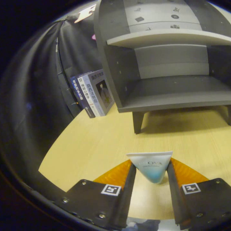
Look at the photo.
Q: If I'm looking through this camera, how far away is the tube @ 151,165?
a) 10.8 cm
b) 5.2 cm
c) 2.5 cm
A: a
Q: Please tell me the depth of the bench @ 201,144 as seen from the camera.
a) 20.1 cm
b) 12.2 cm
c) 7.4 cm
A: a
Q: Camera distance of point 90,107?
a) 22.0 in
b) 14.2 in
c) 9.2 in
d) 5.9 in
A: a
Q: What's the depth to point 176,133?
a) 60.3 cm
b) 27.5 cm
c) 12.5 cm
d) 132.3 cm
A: b
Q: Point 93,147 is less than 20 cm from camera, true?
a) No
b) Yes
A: a
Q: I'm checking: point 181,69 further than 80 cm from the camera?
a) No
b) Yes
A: a
